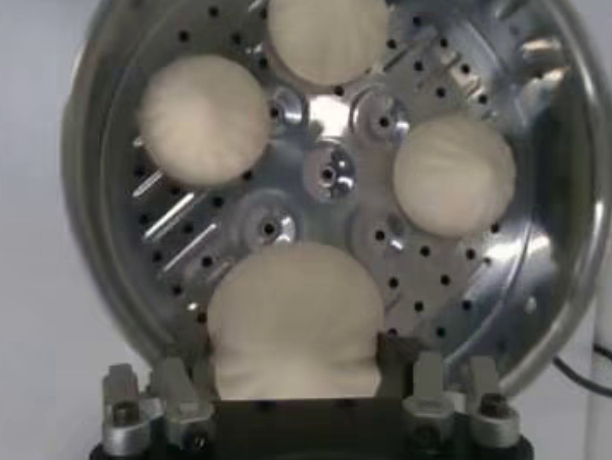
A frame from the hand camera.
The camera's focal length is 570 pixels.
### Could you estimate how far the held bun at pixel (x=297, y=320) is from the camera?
Around 240 mm.

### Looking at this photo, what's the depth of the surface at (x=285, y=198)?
Approximately 360 mm.

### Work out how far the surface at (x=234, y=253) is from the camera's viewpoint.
About 353 mm.

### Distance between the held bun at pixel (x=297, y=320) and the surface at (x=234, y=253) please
About 123 mm.

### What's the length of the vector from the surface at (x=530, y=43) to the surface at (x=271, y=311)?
Approximately 233 mm.

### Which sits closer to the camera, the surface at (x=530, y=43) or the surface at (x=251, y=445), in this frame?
That would be the surface at (x=251, y=445).

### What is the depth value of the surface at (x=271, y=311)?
The surface at (x=271, y=311) sits about 239 mm away.

